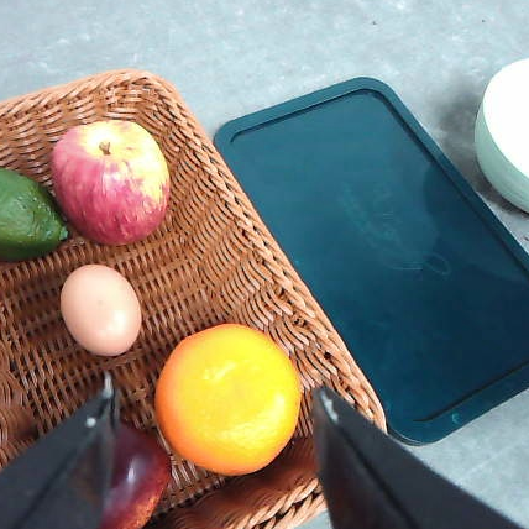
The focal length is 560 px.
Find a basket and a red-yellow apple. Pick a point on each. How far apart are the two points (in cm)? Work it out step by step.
Basket: at (5, 375), depth ≈ 32.3 cm
Red-yellow apple: at (110, 174), depth ≈ 32.0 cm
Offset across the image ≈ 12.9 cm
Depth offset = 32.3 − 32.0 = 0.3 cm
Straight-line distance = √(offset across the image² + depth offset²) = √(12.9² + 0.3²) = 12.9 cm
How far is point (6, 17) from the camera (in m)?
0.48
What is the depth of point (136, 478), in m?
0.26
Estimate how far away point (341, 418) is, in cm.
10.8
